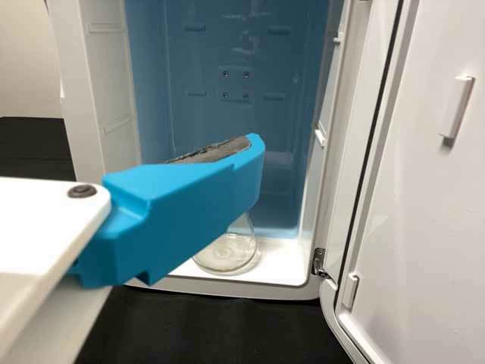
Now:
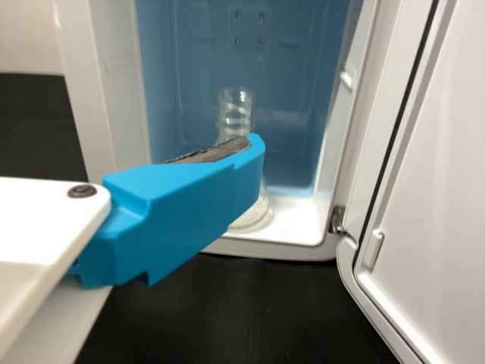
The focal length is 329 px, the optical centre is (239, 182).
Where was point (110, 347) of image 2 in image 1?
out of view
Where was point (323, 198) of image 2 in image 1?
[307, 237]
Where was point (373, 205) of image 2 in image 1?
[347, 249]
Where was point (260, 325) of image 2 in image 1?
out of view
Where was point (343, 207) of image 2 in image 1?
[323, 249]
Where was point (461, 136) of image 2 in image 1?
[413, 192]
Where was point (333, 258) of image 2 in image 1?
[317, 299]
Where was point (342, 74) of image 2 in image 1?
[316, 131]
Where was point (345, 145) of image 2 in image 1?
[321, 194]
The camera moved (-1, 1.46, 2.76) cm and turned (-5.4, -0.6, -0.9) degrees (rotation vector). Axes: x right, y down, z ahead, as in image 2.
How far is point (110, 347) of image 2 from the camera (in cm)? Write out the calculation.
Same point in image 1: out of view, so can't triangulate
Estimated depth ≈ 26.9 cm
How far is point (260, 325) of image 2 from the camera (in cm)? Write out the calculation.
Same point in image 1: out of view, so can't triangulate
Estimated depth ≈ 28.9 cm
